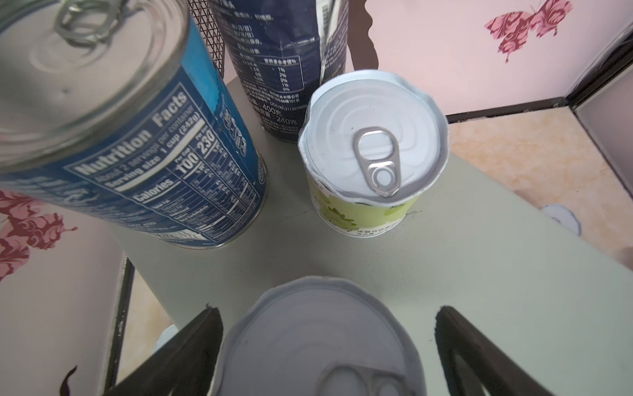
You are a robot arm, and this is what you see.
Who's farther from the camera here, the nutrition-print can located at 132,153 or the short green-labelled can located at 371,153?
the short green-labelled can
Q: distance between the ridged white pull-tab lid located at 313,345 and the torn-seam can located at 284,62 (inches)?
about 4.7 inches
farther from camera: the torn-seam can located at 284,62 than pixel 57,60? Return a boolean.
true
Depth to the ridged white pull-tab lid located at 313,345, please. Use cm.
about 8.6 centimeters
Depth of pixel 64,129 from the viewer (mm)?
about 64 millimeters
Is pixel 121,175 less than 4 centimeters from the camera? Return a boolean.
false
